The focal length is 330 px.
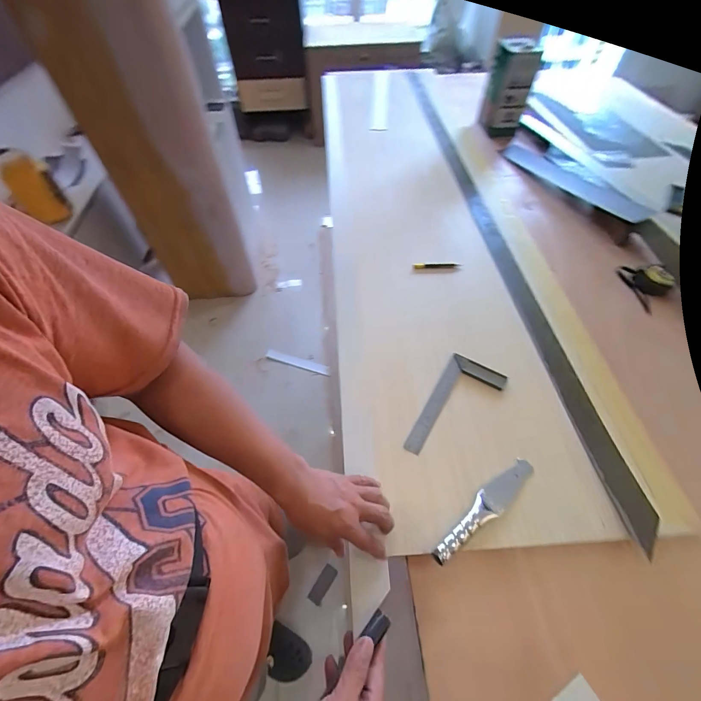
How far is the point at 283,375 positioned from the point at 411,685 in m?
1.122

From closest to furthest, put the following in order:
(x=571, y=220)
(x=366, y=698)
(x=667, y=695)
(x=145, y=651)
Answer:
1. (x=145, y=651)
2. (x=366, y=698)
3. (x=667, y=695)
4. (x=571, y=220)

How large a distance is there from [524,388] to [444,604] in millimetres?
346

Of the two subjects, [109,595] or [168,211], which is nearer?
[109,595]

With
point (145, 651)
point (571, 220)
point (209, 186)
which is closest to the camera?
point (145, 651)

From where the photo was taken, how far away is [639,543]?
444 mm

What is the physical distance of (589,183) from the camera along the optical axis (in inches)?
38.05

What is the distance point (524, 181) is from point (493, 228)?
0.345 metres

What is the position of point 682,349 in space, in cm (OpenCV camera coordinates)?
(64.8, -0.1, 64.9)

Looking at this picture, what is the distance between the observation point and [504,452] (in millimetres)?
509

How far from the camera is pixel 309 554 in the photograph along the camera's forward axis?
1117mm

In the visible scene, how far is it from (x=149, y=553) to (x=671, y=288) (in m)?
0.982

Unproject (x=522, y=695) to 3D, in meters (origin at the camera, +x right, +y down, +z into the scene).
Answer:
(0.208, 0.415, 0.401)

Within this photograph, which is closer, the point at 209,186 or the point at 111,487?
the point at 111,487

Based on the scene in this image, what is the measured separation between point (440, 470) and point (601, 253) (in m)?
0.687

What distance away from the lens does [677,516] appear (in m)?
0.458

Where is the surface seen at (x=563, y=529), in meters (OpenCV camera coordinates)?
(0.291, 0.245, 0.455)

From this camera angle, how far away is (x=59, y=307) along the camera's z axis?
0.721 feet

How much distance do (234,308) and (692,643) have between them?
1884 millimetres

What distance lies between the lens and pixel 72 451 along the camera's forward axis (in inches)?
7.56

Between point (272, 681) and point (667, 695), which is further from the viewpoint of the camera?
point (272, 681)

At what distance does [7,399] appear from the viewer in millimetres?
164

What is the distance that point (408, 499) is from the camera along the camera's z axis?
48.3cm
